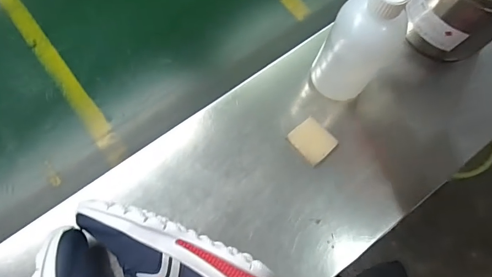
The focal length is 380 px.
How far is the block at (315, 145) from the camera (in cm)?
49.1
